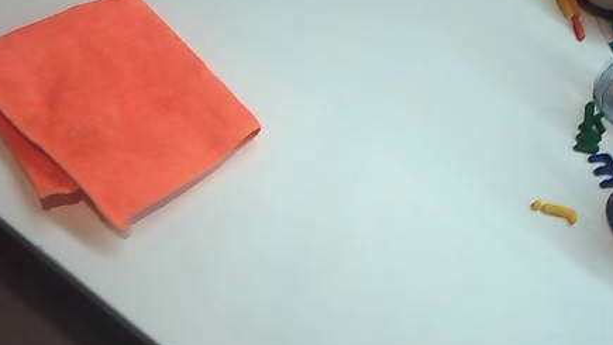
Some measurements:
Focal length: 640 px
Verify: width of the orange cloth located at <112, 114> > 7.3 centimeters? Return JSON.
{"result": true}

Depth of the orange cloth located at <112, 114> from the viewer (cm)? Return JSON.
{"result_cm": 45.2}

